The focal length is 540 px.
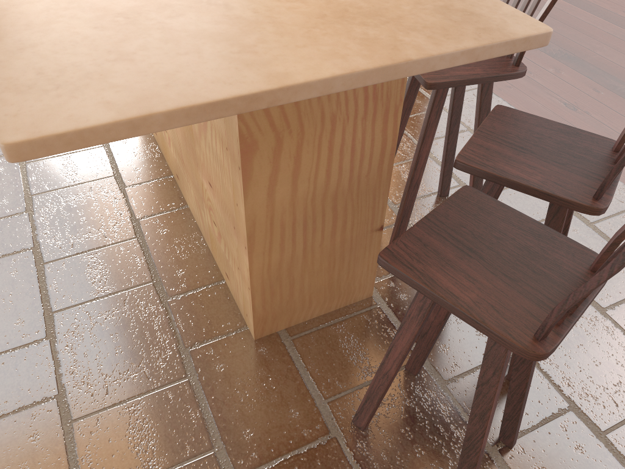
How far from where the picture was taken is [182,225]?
2590 mm

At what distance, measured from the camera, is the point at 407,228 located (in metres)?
2.61

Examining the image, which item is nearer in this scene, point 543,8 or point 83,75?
point 83,75

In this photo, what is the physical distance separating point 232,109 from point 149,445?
128cm

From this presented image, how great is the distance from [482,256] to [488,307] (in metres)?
0.16

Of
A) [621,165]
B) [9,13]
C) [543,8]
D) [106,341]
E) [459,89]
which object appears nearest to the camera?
[9,13]

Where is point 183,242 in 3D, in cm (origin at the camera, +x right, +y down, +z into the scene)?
(-60, 4, 250)

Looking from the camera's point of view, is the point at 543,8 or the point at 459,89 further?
the point at 459,89

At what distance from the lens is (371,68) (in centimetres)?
109

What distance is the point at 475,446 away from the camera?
1.47 m

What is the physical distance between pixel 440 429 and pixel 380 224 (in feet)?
2.45

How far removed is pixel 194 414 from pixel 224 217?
698mm

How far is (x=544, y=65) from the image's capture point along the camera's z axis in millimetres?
3948

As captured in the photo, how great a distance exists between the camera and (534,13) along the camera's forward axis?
4.67 metres

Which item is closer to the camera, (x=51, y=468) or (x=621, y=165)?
(x=621, y=165)

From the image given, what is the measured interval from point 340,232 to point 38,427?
4.03ft

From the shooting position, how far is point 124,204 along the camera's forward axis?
2688 millimetres

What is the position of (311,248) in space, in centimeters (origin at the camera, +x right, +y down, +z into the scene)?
(0, 5, 192)

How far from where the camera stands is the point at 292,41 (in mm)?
1174

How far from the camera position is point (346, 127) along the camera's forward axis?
64.2 inches

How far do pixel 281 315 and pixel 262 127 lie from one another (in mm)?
853

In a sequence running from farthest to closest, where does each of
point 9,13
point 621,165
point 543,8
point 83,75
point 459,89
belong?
point 459,89 → point 543,8 → point 621,165 → point 9,13 → point 83,75

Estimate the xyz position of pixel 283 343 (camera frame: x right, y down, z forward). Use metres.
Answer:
(-0.11, 0.42, 2.11)
